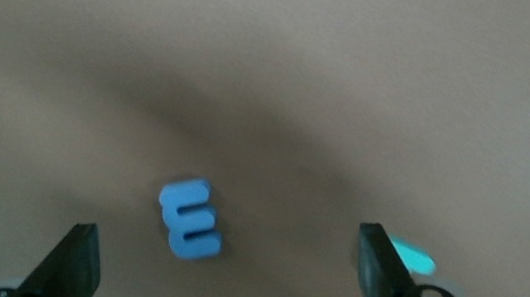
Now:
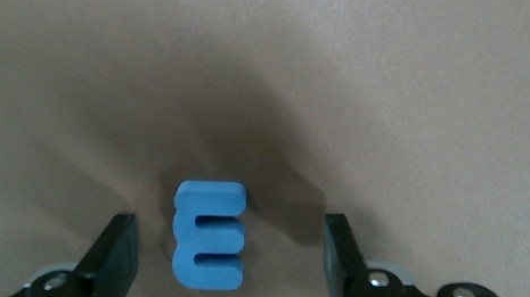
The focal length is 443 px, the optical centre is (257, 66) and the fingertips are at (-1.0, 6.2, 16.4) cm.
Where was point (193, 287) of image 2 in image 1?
[186, 256]
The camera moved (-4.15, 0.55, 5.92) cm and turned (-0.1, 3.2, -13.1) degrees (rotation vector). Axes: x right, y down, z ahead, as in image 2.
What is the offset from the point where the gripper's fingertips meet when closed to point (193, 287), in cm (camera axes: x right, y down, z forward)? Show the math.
In image 1: (186, 256)
Lens distortion: small
Corrected for the turn = (186, 256) rotated by (0.1, -3.2, 13.1) degrees = (119, 233)
Disparity in x = 119 - 193 = -74 px
Pixels from centre = 119 - 257 = -138 px
Depth = (focal length * move right - pixels from centre * move ahead) / disparity = (443 * (-4.15) - (-138) * 5.92) / (-74) = (-1838.45 - (-816.96)) / (-74) = -1021.49 / (-74) = 13.8 cm
Right of the camera = (x - centre x) * depth / focal length = (193 - 257) * 13.8 / 443 = -2.0 cm
Down from the camera = (y - centre y) * depth / focal length = (287 - 66) * 13.8 / 443 = 6.9 cm
From the fingertips = (right, down, depth) - fingertips = (-2.0, 6.9, 13.8) - (-1.0, 6.2, 16.4) = (-1.0, 0.7, -2.6) cm
Between the fingers? maybe
